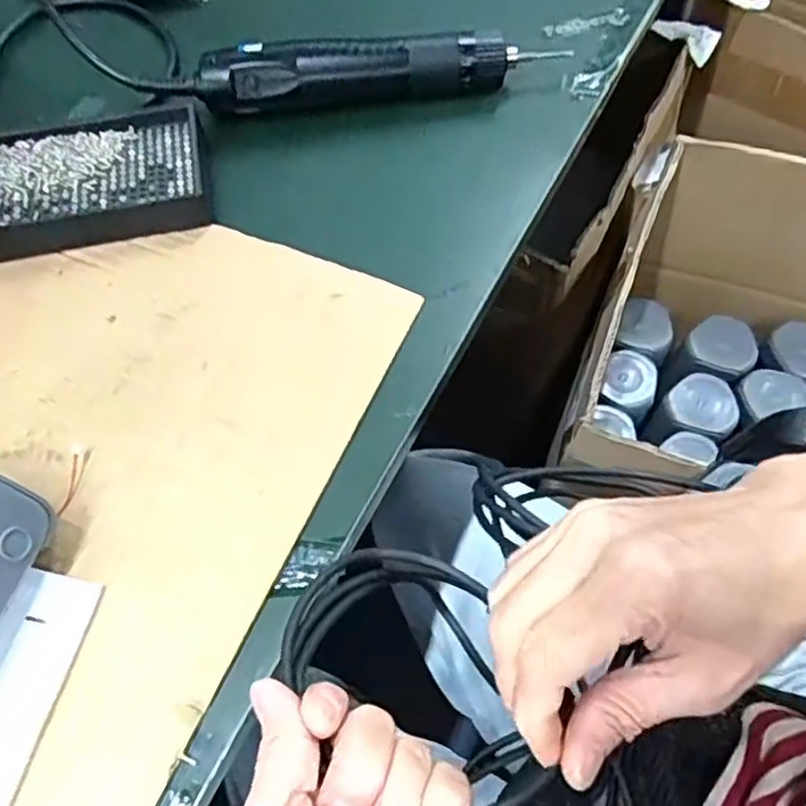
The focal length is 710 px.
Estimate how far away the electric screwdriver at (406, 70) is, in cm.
46.8
